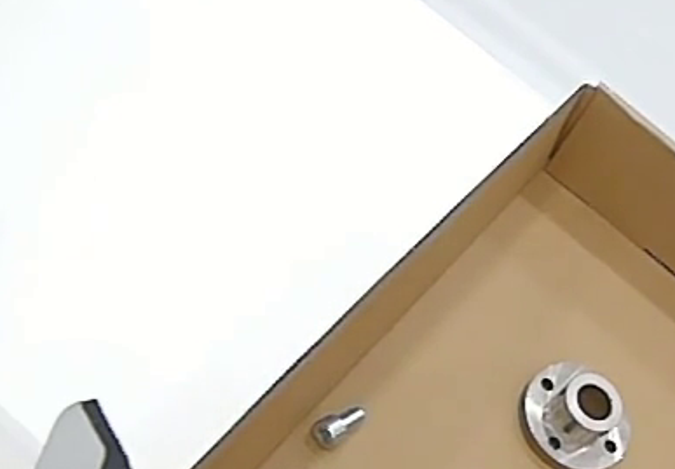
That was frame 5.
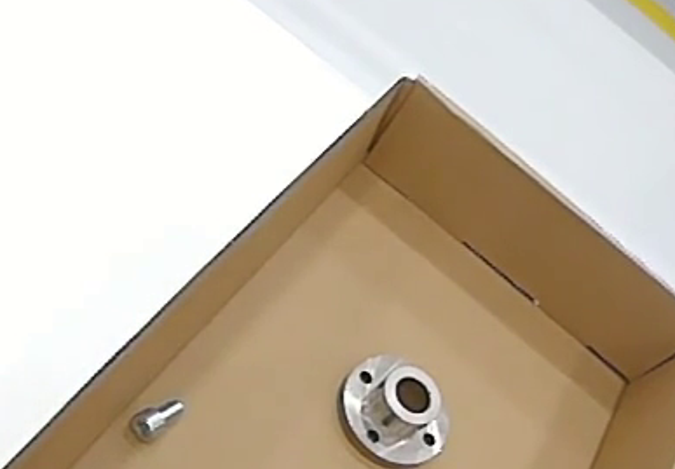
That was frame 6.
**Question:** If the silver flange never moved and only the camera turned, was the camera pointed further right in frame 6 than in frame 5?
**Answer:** yes

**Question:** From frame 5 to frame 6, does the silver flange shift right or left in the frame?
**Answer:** left

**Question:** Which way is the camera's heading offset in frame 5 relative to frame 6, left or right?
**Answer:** left

